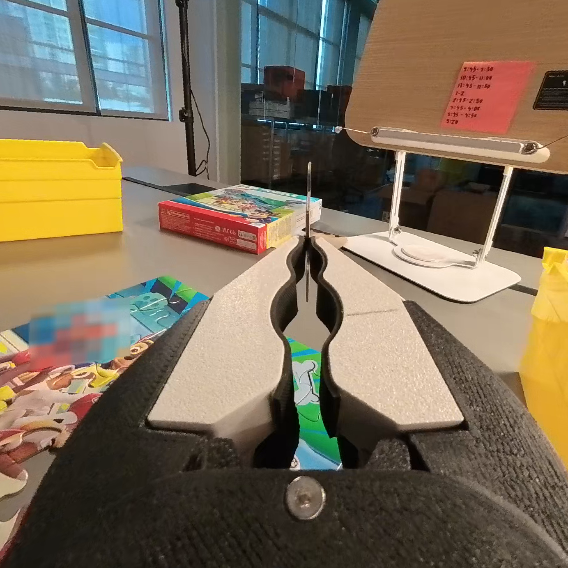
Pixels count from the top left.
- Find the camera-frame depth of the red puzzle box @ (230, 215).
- 47.2 centimeters.
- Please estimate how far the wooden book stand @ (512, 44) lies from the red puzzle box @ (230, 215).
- 39.5 centimeters.
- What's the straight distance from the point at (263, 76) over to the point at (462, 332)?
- 450.9 centimeters.
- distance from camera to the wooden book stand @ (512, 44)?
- 33.9 centimeters.
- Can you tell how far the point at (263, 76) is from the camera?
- 396.4 centimeters.
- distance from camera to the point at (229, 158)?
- 378.6 centimeters.
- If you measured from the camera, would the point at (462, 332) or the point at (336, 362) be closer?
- The point at (336, 362).
